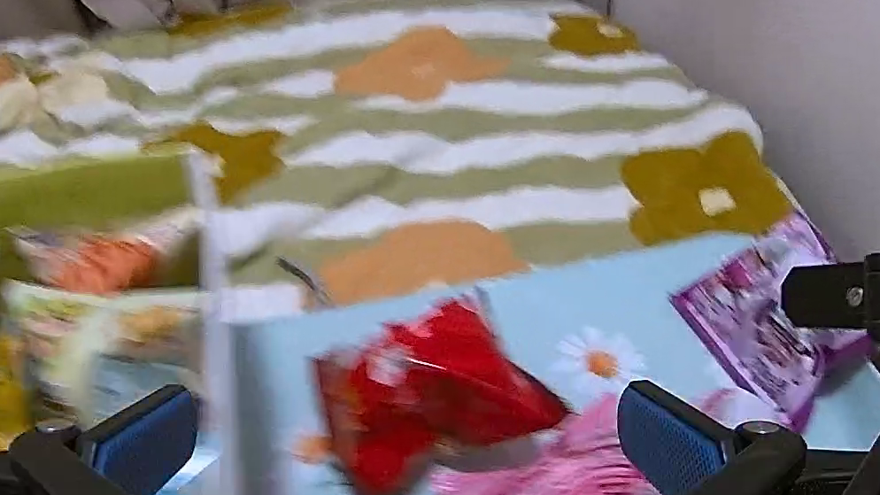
**How wide is the thing seen at (428, 405), for grasping purposes?**
3.9 inches

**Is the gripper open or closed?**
The gripper is open.

**For this image, determine the depth of the thing seen at (3, 201).**
13.7 inches

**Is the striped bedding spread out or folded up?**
Spread out

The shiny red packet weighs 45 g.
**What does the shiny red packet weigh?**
45 g

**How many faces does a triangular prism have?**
A triangular prism has five faces.

**How far from the camera would you say the purple packet seen at (764, 325) is?**
14.6 inches

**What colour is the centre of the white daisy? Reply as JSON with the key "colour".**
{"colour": "orange"}

